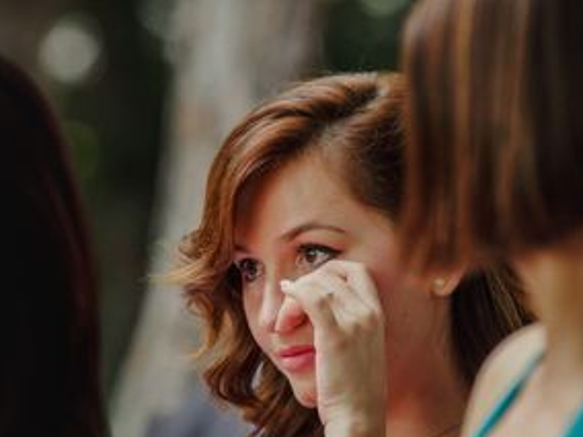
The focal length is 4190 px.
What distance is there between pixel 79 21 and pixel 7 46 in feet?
17.8

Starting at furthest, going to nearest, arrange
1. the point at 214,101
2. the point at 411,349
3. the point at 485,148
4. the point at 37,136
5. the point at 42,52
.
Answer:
the point at 42,52 > the point at 214,101 > the point at 411,349 > the point at 37,136 > the point at 485,148

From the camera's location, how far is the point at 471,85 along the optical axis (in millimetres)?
3615

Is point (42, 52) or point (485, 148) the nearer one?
point (485, 148)

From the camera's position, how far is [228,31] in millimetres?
16854

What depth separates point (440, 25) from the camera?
12.1 ft

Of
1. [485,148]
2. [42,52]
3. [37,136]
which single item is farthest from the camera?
[42,52]

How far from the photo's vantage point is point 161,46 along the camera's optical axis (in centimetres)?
2883

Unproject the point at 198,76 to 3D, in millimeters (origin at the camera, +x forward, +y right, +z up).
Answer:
(16978, -378, 573)

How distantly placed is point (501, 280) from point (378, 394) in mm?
825

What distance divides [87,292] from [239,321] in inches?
40.9

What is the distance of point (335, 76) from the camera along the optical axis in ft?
20.4

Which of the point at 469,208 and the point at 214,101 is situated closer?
the point at 469,208

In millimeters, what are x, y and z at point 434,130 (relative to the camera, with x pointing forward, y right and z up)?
(3705, 126, 78)

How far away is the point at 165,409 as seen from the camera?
48.9 feet

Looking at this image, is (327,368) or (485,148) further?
(327,368)

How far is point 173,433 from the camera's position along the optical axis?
1143 centimetres

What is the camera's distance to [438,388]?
595cm

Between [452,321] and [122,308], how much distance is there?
76.5 ft

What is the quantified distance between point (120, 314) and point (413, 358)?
925 inches

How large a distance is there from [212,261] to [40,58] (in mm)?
19403

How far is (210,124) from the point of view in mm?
16858

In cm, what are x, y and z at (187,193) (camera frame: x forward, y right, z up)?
(1685, -42, 10)
